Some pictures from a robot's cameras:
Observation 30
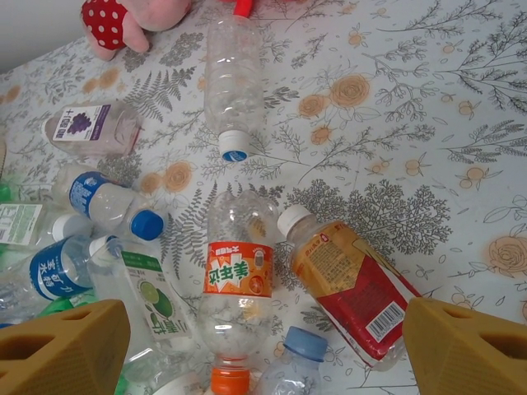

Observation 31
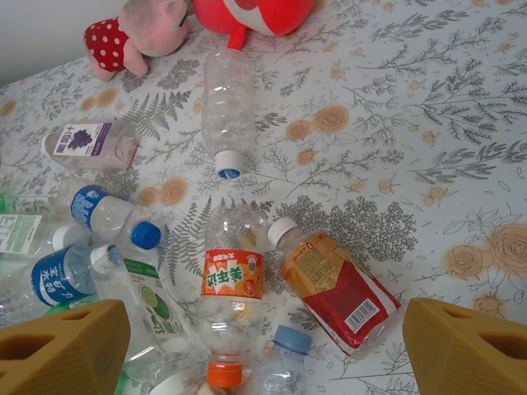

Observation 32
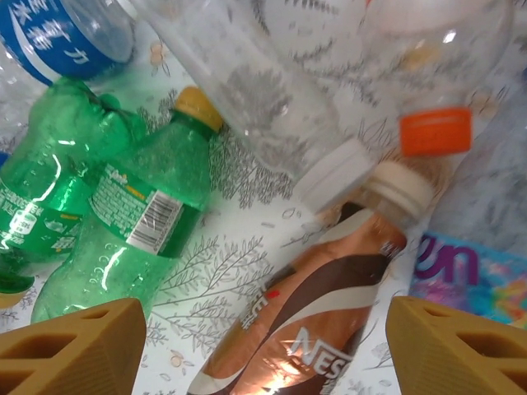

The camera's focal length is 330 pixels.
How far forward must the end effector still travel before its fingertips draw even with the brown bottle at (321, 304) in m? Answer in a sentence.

The brown bottle at (321, 304) is 0.040m ahead.

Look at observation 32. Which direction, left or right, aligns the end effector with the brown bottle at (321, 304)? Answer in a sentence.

It's right for the brown bottle at (321, 304).

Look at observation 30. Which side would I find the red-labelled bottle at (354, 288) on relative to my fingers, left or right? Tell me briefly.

Right, judging by the image.

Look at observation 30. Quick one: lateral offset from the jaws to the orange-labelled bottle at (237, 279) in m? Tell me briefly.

Just about 0.021m to the left.

